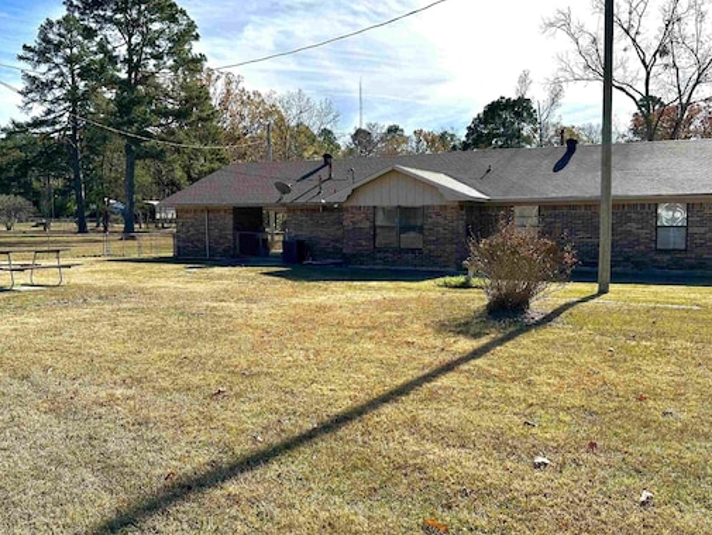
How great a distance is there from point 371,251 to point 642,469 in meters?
15.1

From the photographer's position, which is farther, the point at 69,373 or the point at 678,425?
the point at 69,373

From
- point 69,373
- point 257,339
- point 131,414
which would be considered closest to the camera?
point 131,414

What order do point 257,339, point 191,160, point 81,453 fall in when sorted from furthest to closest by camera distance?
point 191,160 > point 257,339 > point 81,453

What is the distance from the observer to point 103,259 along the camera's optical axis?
74.6 ft

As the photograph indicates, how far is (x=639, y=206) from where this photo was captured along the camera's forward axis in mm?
16561

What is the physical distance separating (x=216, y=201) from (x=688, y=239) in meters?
15.7

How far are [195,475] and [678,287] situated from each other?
41.5 ft

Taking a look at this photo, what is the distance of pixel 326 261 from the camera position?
66.2ft

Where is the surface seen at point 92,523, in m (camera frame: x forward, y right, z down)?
(3.16, -1.36, 1.32)

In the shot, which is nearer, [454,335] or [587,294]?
[454,335]

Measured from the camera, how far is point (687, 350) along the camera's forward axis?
267 inches

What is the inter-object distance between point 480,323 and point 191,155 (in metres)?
33.8

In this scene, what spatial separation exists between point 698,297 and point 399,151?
1850 inches

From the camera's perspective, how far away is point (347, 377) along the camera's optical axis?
5.78 metres

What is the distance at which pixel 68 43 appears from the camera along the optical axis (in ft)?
135

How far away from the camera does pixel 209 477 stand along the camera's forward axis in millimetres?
3653

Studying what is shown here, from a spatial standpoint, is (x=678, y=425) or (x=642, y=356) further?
(x=642, y=356)

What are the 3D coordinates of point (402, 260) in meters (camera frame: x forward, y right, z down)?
(18.19, 1.42, -0.22)

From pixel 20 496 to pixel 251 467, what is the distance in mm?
1283

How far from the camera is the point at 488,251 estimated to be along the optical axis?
8.83 metres

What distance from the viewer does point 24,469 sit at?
150 inches

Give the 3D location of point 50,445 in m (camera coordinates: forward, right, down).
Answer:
(4.20, -2.10, 1.22)
